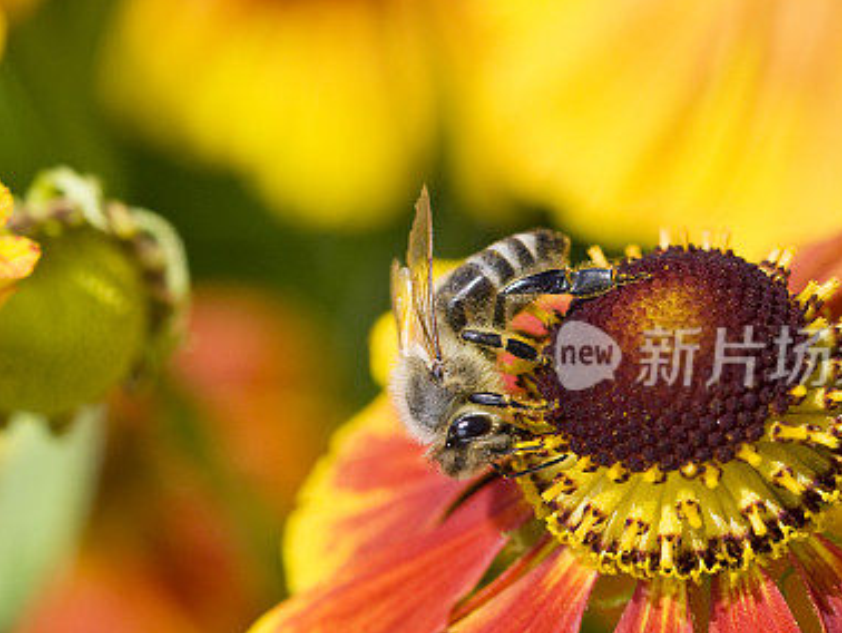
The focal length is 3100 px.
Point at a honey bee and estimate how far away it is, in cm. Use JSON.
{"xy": [473, 339], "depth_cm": 16.9}
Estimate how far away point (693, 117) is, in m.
0.222
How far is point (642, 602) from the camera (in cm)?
16.4
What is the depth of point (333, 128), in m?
0.251
